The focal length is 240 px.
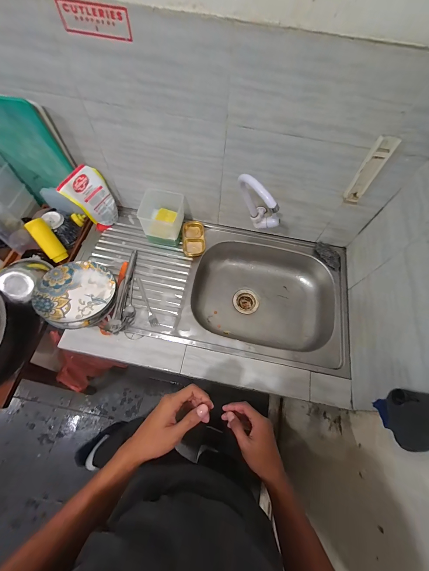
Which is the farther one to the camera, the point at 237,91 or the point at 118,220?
the point at 118,220

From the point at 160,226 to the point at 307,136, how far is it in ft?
1.708

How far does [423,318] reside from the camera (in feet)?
1.722

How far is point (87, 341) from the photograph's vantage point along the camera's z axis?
2.563 ft

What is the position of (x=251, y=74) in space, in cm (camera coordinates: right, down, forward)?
(8.2, -46.0, 52.6)

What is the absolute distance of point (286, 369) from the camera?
29.69 inches

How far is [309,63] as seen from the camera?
0.490 meters

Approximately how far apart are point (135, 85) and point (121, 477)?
2.695 feet

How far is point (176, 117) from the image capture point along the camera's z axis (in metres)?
0.637

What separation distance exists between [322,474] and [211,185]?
3.370 feet

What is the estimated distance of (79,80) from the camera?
60.7 cm

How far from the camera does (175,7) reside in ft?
1.540

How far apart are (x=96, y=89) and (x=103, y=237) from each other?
0.465 m

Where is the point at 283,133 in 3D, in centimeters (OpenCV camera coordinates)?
(17.5, -38.9, 61.5)

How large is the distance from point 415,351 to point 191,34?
82.4 cm

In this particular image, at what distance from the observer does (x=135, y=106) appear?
2.088ft

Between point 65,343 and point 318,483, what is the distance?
0.949 metres

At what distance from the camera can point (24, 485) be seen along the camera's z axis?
3.950 feet

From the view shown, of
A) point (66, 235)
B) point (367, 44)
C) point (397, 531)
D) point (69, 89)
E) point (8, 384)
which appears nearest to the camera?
point (367, 44)

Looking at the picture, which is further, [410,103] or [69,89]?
[69,89]

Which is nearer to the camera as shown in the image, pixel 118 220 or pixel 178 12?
pixel 178 12

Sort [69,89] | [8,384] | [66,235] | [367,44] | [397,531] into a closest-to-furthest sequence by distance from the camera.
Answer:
[367,44]
[397,531]
[69,89]
[8,384]
[66,235]

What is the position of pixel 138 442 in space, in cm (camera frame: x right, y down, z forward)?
(-12.1, 25.0, 38.3)
